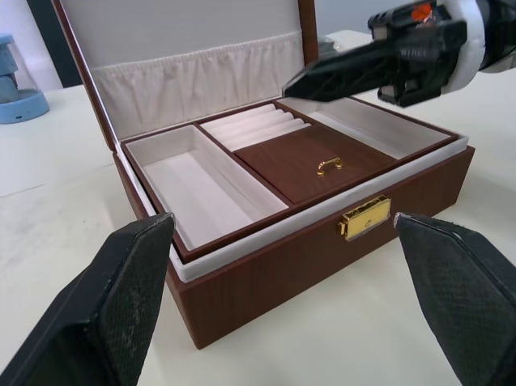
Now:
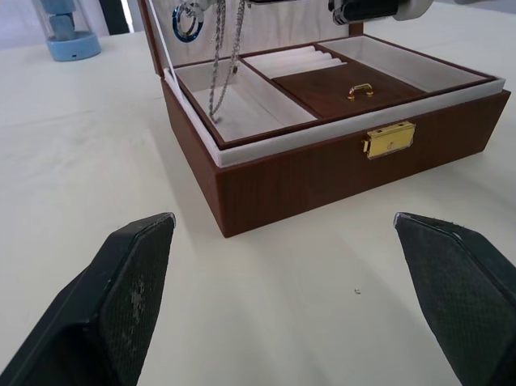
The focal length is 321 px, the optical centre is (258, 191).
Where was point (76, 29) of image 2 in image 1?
[19, 88]
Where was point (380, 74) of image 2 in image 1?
[345, 137]
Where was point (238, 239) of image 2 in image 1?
[214, 349]
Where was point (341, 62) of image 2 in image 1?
[304, 124]
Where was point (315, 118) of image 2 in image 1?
[286, 206]
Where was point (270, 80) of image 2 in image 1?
[231, 154]
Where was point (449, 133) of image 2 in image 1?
[422, 196]
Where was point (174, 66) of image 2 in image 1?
[125, 142]
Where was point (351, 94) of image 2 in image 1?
[320, 169]
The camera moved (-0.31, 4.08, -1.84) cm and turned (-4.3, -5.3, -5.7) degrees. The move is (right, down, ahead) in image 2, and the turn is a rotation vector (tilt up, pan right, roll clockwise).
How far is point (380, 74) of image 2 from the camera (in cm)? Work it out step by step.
In image 1: (345, 137)
Lens distortion: small
With the camera's turn undone = (345, 137) rotated by (4.3, 5.3, 5.7) degrees = (386, 121)
Shift in y = 121 − 74 = 47 px
Pixels from centre = 121 − 191 = -70 px
Depth = (focal length × move down − pixels from centre × move ahead) / shift = (321 × 4.08 − (-70) × (-1.84)) / 47 = (1309.68 − 128.8) / 47 = 1180.88 / 47 = 25.1 cm
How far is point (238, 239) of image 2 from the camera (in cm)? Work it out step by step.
In image 1: (214, 349)
Lens distortion: small
With the camera's turn undone = (214, 349) rotated by (4.3, 5.3, 5.7) degrees = (231, 315)
Shift in y = 315 − 239 = 76 px
Pixels from centre = 315 − 191 = 124 px
Depth = (focal length × move down − pixels from centre × move ahead) / shift = (321 × 4.08 − 124 × (-1.84)) / 76 = (1309.68 − (-228.16)) / 76 = 1537.84 / 76 = 20.2 cm
